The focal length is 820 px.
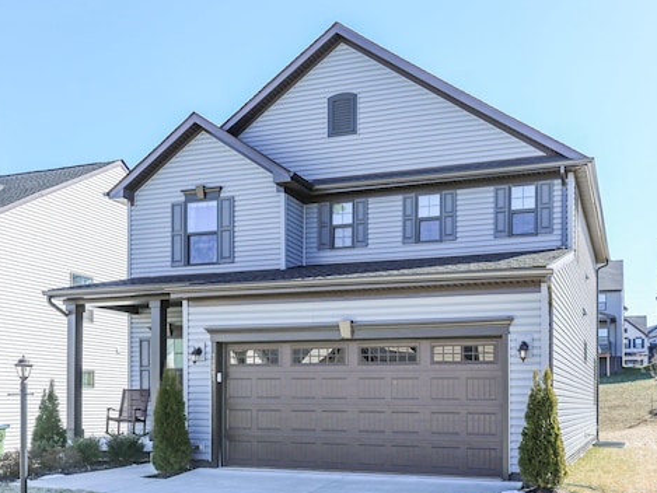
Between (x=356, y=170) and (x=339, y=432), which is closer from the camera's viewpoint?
(x=339, y=432)

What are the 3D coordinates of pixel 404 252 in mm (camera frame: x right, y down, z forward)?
(1557, 131, 16918)

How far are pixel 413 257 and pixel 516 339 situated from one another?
4121 millimetres

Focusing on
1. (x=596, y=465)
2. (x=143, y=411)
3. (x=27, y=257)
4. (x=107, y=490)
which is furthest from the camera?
(x=27, y=257)

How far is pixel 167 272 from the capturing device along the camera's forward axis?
1798 cm

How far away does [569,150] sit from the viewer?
51.9ft

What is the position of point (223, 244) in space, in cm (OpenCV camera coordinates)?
(-228, -5, 1766)

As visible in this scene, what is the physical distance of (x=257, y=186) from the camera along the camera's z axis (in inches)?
687

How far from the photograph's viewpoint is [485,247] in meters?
16.3

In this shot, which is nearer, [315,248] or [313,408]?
[313,408]

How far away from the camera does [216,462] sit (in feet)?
48.0

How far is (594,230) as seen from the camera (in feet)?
70.1

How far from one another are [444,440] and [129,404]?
28.8 feet

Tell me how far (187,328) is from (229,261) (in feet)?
8.30

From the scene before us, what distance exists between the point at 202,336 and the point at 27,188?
1240 centimetres

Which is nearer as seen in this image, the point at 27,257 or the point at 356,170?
the point at 356,170

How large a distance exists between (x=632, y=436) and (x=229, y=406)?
13.5m

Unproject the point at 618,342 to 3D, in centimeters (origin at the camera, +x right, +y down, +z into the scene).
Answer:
(1733, 575, 4944)

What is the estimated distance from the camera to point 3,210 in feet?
73.4

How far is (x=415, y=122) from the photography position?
1743 cm

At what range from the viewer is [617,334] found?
49573 millimetres

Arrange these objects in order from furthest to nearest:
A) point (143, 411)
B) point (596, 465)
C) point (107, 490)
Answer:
point (143, 411) → point (596, 465) → point (107, 490)

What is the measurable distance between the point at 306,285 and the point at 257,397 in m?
2.32
